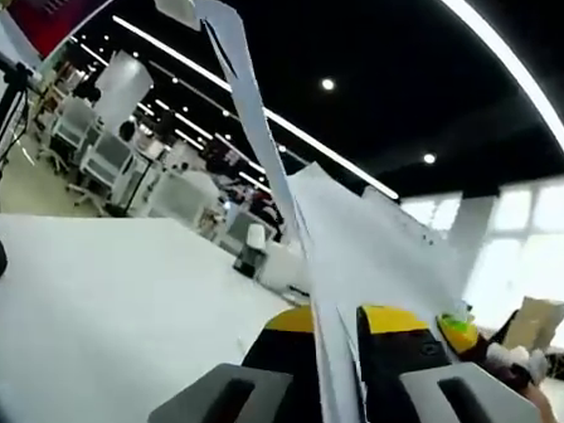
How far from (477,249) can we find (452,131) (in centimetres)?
147.9

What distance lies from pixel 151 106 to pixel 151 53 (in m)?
1.36

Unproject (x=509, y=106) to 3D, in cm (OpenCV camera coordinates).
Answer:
(206.7, -94.7, 163.7)

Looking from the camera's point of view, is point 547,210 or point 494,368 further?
point 547,210

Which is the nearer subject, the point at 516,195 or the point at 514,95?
the point at 514,95

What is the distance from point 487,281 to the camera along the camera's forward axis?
7.148ft

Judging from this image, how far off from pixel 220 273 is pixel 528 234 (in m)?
2.96

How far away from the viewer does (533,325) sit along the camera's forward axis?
905 millimetres

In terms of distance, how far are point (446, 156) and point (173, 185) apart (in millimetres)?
3199

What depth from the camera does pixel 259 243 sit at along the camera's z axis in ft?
2.91

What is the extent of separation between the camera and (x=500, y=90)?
1566mm

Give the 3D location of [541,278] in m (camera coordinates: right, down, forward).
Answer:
(2.353, 0.759, 1.533)

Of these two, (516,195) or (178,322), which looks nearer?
(178,322)

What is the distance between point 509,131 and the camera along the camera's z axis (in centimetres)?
187.9

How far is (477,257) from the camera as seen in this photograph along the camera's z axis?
2471mm

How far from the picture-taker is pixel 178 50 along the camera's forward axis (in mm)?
3787

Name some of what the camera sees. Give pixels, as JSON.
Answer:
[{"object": "white table", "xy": [102, 306]}]

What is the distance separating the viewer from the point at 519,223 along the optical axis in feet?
6.79
